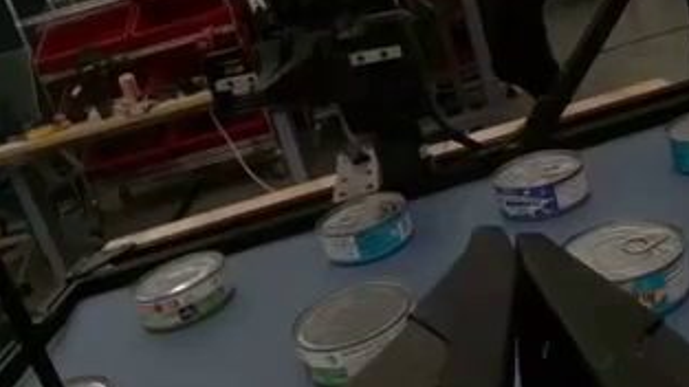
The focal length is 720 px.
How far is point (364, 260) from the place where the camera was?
0.643 metres

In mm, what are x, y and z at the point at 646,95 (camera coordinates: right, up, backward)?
(348, 112, -778)

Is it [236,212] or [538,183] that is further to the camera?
[236,212]

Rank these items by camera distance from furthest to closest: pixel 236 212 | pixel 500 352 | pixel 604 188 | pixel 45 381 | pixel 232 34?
pixel 232 34, pixel 236 212, pixel 604 188, pixel 45 381, pixel 500 352

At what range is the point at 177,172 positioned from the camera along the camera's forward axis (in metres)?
3.833

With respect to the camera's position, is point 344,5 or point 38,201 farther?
point 38,201

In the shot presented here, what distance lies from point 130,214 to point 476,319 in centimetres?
398.1

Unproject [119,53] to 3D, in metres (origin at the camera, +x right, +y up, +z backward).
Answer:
(-1.041, 0.665, -3.522)

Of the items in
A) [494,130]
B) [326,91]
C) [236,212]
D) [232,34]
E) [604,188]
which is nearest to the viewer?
[326,91]

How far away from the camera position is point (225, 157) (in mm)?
3801

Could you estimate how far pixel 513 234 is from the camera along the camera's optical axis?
60.4cm

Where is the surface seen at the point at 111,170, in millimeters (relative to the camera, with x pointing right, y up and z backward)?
(-1172, 127, -3873)

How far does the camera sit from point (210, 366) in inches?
22.35

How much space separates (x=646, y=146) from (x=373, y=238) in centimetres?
29.4

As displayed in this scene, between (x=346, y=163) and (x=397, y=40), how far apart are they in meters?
0.317

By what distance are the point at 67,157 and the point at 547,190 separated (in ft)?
11.665

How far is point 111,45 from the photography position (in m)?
3.600

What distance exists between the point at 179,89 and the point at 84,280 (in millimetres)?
2438

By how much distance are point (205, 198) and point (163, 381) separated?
322.0 centimetres

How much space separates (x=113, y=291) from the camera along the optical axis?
79.0cm

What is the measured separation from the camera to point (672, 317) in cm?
41.7

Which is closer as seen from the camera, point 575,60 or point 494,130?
point 575,60

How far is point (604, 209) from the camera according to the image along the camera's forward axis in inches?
22.94
